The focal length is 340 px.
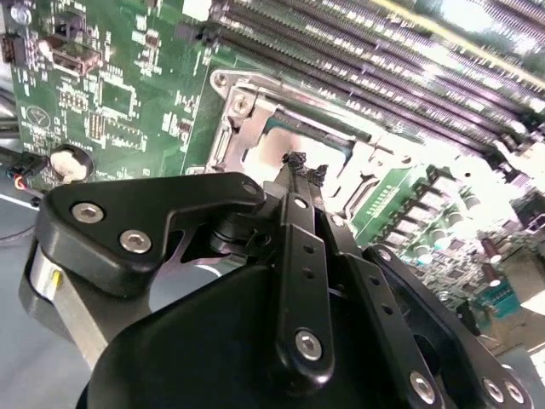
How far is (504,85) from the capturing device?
0.438 feet

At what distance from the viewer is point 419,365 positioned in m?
0.07

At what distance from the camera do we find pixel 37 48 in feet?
0.49

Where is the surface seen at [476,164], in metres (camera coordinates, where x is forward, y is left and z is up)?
(0.160, -0.098, 0.019)

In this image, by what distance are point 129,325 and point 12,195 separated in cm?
20.0

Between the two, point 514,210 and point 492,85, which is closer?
point 492,85

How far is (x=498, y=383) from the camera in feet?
0.26

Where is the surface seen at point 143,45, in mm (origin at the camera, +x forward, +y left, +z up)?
(144, 55, 68)

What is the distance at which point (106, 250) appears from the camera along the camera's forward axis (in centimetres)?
6.7

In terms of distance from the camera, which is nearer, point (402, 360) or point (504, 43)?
point (402, 360)

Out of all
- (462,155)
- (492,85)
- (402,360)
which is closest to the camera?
(402,360)

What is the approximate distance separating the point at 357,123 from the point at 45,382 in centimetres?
19.7

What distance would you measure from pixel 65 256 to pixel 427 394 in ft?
0.25

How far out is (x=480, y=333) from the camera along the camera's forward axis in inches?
8.02

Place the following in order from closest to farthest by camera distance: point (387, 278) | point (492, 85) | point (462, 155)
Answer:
point (387, 278)
point (492, 85)
point (462, 155)

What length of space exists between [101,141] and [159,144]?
3.3 centimetres

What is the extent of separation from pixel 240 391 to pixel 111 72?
0.493 ft

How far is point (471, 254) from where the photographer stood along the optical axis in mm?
196

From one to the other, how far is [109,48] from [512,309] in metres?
0.26

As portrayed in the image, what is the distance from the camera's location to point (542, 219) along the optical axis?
16.4cm

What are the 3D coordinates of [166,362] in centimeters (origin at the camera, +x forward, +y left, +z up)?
(5.5, 1.7, -2.6)

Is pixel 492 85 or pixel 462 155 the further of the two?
pixel 462 155

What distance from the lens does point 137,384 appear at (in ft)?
0.17
